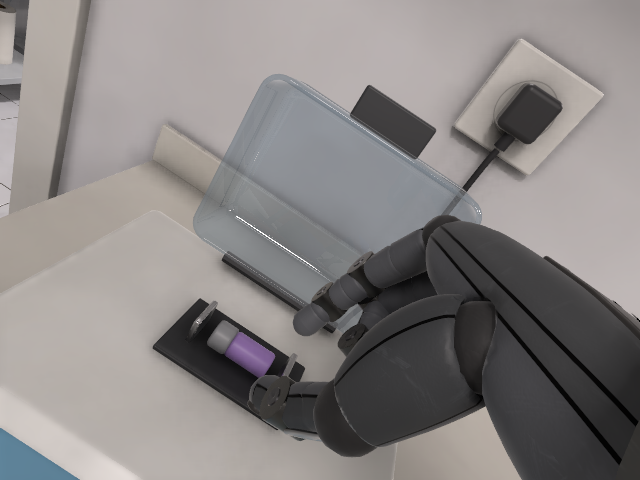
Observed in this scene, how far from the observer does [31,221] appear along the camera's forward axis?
1.044 ft

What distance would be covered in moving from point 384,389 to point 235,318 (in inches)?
5.90

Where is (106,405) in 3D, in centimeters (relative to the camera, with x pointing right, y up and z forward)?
(-8.4, -6.5, 15.2)

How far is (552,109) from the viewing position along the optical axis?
0.307 meters

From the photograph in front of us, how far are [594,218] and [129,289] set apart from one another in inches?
15.69

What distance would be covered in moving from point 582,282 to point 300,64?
1.183 feet

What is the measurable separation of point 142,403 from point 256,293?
0.308 ft

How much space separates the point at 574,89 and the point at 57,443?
15.90 inches

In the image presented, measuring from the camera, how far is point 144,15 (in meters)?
0.402

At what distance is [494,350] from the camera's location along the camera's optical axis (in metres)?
0.069

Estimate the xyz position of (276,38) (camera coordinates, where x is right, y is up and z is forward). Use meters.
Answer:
(-0.042, 0.196, 0.376)

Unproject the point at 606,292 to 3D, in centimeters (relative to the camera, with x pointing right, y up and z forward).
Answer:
(29.2, -5.3, 39.3)

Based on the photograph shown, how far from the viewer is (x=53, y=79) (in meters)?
0.448

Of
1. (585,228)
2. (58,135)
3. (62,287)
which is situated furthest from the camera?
(58,135)

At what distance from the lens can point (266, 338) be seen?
0.713 ft

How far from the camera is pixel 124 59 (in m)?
0.430

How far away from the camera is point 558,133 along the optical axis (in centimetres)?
33.5

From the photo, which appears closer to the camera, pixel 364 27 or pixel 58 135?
pixel 364 27

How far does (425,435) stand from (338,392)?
319 mm

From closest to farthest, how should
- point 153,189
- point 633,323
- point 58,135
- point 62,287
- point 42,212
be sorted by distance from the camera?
point 633,323
point 62,287
point 42,212
point 153,189
point 58,135

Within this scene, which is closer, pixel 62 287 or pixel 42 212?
pixel 62 287

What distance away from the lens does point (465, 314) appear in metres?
0.078

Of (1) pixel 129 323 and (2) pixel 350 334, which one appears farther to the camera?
(1) pixel 129 323
